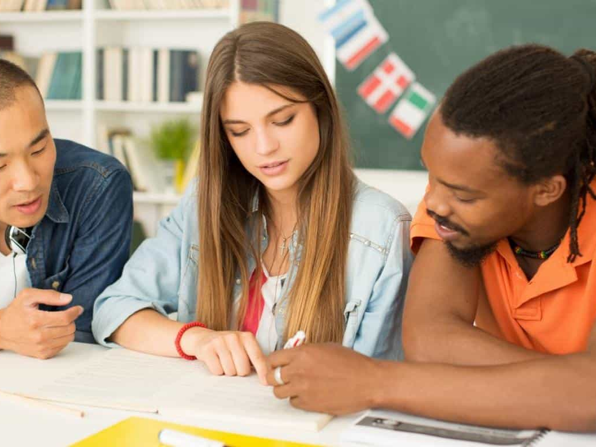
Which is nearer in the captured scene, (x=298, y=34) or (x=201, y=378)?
(x=201, y=378)

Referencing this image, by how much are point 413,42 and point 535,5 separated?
0.56m

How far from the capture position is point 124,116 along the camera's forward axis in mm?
4472

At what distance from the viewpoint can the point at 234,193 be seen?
1775 millimetres

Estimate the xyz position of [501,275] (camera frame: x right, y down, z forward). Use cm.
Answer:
(37, 9, 148)

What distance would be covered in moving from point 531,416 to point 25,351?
36.0 inches

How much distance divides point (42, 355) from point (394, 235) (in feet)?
2.30

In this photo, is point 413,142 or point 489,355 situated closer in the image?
point 489,355

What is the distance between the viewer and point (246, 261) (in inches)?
68.2

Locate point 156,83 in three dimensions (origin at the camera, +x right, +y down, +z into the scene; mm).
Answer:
(-721, -714, 4198)

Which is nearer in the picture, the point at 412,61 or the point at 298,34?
the point at 298,34

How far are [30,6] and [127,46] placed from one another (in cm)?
56

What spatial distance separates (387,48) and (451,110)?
268 cm

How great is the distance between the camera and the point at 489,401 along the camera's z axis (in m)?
1.10

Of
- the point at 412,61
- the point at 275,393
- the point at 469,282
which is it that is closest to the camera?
the point at 275,393

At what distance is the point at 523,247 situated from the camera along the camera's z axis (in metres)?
1.44

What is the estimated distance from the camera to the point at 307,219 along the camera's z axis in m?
1.68

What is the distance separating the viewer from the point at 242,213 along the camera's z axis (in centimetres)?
179

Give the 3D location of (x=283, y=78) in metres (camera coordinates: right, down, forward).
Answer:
(-0.03, -0.28, 1.58)

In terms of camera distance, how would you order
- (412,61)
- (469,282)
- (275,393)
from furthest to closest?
(412,61), (469,282), (275,393)

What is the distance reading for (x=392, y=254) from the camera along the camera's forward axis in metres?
1.60

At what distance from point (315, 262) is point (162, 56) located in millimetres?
2789

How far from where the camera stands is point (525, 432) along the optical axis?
109 centimetres
